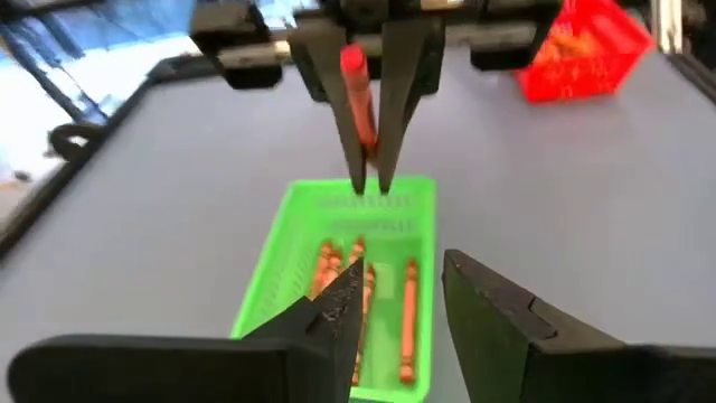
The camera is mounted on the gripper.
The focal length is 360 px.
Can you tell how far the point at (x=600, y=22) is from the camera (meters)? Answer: 0.409 m
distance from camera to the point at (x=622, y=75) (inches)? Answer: 13.8 in
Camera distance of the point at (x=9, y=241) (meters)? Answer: 0.386 m
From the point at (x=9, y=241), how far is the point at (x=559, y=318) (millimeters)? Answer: 525 mm
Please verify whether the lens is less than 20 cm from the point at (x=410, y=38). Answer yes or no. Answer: yes
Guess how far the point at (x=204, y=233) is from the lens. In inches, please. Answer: 13.8 in
